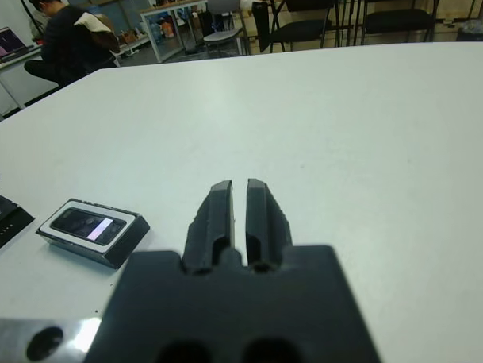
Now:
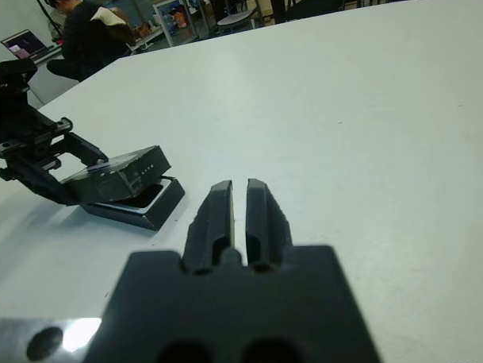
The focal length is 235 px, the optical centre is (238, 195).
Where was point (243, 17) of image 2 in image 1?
[229, 36]
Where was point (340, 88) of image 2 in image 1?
[305, 131]
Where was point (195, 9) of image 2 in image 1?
[183, 22]
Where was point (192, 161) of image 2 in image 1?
[161, 194]
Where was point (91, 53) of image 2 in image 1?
[72, 57]
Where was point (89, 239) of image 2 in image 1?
[47, 273]
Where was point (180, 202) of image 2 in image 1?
[143, 239]
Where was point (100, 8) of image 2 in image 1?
[85, 13]
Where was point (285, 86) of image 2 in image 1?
[257, 122]
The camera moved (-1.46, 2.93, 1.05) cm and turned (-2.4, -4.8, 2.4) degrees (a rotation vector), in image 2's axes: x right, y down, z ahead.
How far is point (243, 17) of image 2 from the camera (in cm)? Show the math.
Same point in image 1: (229, 36)
Lens distortion: small
Corrected for the turn = (229, 36) rotated by (2.4, 4.8, -2.4) degrees = (242, 21)
Parallax in y = 21 − 17 = 4 px, too small to triangulate
Estimated depth ≈ 224.8 cm
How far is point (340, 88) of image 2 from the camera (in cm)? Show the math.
Same point in image 1: (305, 131)
Lens distortion: small
Corrected for the turn = (305, 131) rotated by (2.4, 4.8, -2.4) degrees = (325, 115)
Parallax in y = 115 − 88 = 27 px
Pixels from centre = 115 − 195 = -80 px
Depth = (focal length × move down − pixels from centre × move ahead) ÷ parallax = (235 × 2.93 − (-80) × 1.05) ÷ 27 = (688.55 − (-84)) ÷ 27 = 772.55 ÷ 27 = 28.6 cm
